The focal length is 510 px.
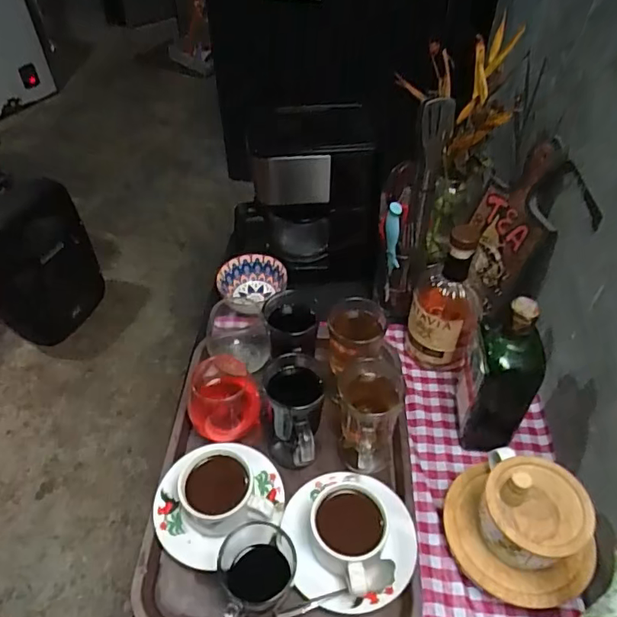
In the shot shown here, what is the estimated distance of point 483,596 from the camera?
1.774 feet

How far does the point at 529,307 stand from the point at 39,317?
148.6 centimetres

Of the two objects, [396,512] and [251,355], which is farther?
[251,355]

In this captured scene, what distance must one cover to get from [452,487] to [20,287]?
138.6 centimetres

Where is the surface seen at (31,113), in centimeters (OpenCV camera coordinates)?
(-114.5, -80.7, 210.8)

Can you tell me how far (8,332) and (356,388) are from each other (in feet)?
4.460

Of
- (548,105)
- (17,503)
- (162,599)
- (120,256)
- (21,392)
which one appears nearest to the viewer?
(162,599)

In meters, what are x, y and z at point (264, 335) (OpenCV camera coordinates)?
(-0.066, 0.040, 0.762)

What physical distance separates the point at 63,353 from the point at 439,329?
127.7 centimetres

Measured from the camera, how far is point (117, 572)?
1171 millimetres

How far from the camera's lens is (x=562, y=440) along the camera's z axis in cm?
63.1

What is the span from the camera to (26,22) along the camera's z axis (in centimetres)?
171.5

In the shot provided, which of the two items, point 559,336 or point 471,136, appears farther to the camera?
point 471,136

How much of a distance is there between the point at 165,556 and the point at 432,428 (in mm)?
363

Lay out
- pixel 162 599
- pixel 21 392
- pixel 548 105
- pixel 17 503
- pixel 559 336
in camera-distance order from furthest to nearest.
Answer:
pixel 21 392 → pixel 17 503 → pixel 548 105 → pixel 559 336 → pixel 162 599

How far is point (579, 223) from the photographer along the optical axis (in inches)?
24.20

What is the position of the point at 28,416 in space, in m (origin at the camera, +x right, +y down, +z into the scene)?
(-0.786, 0.304, 1.425)

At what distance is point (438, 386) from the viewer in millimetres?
729

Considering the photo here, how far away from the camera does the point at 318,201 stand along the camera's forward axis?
0.755 metres

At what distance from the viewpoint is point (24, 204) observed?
1.390 m

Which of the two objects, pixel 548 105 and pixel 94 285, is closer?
pixel 548 105

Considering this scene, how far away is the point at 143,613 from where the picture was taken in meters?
0.522

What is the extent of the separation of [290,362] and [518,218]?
1.277 feet
